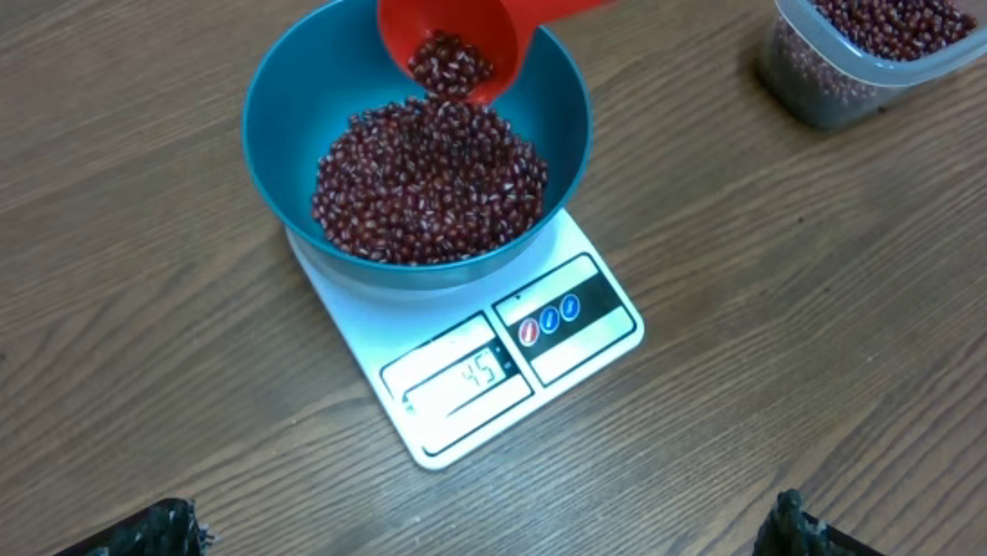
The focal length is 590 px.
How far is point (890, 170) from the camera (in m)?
0.409
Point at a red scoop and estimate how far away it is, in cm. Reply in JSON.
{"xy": [498, 33], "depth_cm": 24.0}
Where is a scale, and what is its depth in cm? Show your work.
Pixel: (471, 351)
Endpoints: (356, 357), (577, 228)
Size in pixels = sqrt((577 - 356)^2 + (357 - 228)^2) = 256 px
Real size ≈ 15.1 cm
Depth = focal length * real size / size in pixels = 590 * 15.1 / 256 = 34.8 cm
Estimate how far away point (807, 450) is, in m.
0.336
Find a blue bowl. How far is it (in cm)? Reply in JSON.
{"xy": [327, 78], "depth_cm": 32.4}
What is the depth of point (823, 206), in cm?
39.5
